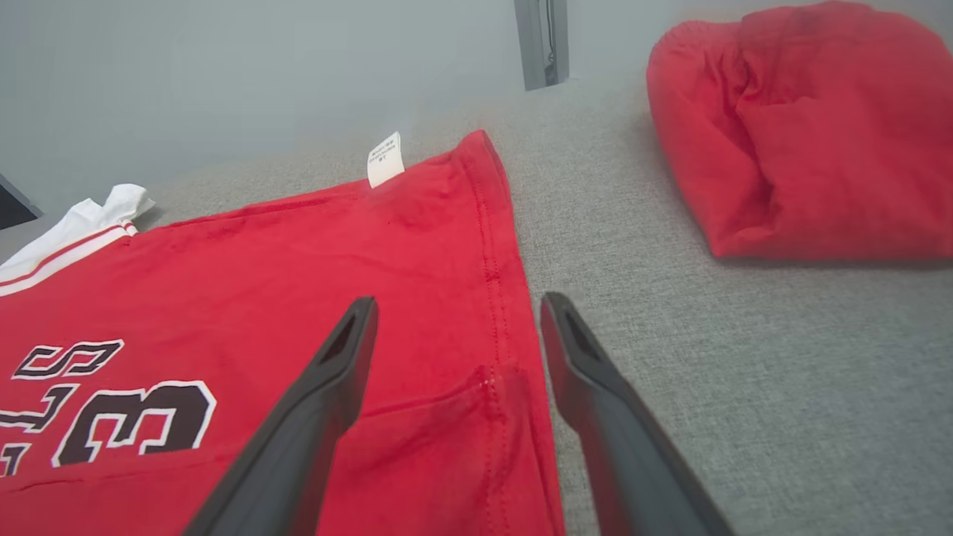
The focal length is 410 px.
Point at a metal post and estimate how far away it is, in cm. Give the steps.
Pixel: (530, 15)
Edge pixels: (515, 15), (566, 14)
Apparent span = √((566 − 515)² + (15 − 14)²) = 51 px
True span ≈ 7.1 cm
Distance from the camera = focal length × true span / apparent span = 410 × 7.1 / 51 = 57.1 cm
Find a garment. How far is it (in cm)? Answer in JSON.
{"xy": [337, 270], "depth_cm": 22.1}
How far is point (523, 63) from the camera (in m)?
0.59
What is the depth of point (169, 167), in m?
0.70
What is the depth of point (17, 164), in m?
0.70
